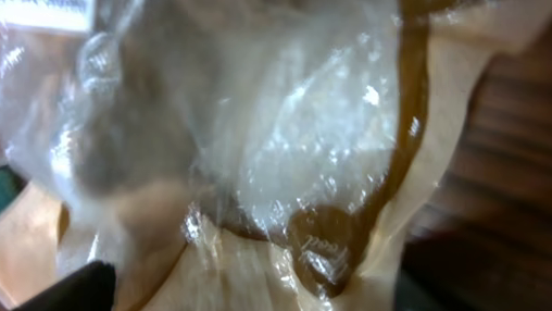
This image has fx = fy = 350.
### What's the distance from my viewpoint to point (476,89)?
I'd say 0.071 meters.

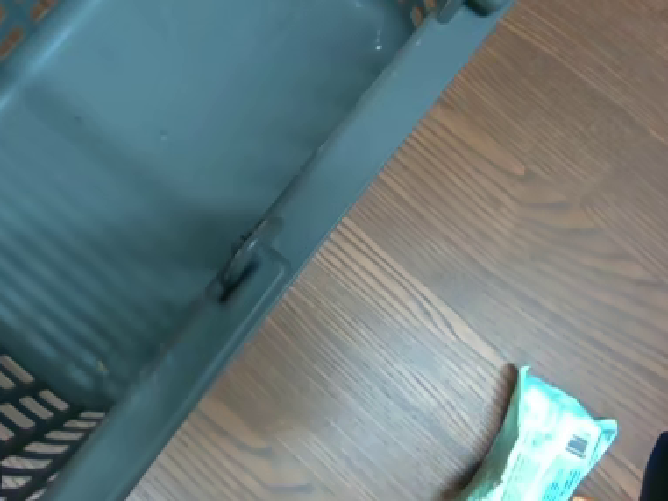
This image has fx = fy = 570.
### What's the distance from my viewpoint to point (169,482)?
I'd say 0.390 meters.

